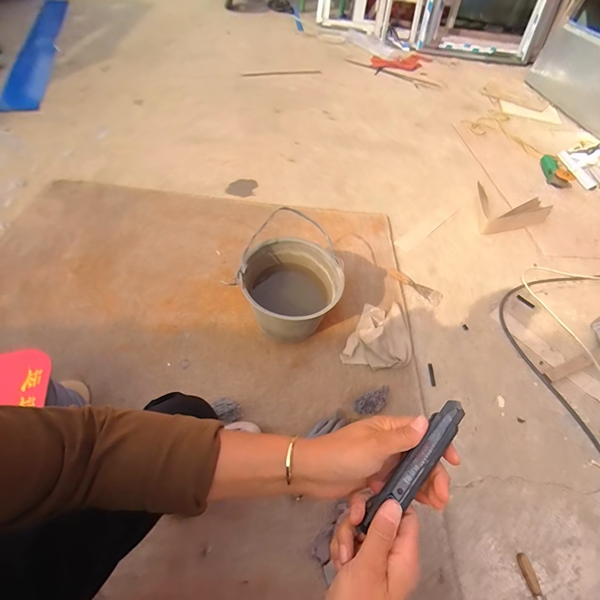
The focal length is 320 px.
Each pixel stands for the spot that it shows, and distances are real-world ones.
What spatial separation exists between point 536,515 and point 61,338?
1369 millimetres

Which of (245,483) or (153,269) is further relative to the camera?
(153,269)

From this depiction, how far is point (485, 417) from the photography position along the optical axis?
3.073 ft

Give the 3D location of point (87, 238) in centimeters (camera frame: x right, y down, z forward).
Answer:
(-82.5, -24.0, 125.2)

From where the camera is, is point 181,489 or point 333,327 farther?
point 333,327

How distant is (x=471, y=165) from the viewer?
1.775 meters

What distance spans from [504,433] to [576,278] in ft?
2.713

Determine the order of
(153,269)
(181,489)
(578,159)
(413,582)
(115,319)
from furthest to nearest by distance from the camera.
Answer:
1. (578,159)
2. (153,269)
3. (115,319)
4. (181,489)
5. (413,582)

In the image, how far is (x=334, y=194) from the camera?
143.4 cm

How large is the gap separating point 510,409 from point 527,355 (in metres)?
0.234

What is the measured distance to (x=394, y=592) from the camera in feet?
0.834

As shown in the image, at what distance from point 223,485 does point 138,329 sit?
0.825m

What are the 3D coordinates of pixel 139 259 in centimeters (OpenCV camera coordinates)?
(-59.0, -15.1, 118.8)

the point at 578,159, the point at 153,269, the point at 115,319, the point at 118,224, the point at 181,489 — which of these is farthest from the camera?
the point at 578,159

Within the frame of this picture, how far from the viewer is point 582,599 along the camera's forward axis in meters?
0.714

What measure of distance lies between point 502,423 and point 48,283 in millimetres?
1483

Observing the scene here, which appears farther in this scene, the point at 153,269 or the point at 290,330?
the point at 153,269

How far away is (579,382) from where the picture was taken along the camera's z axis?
1022 mm

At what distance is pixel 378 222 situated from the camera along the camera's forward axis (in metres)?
1.392

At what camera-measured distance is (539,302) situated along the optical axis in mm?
1226

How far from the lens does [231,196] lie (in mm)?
1381

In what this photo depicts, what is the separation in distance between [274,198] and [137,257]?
61.4 cm

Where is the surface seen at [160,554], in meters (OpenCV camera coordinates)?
(-0.295, 0.538, 0.685)
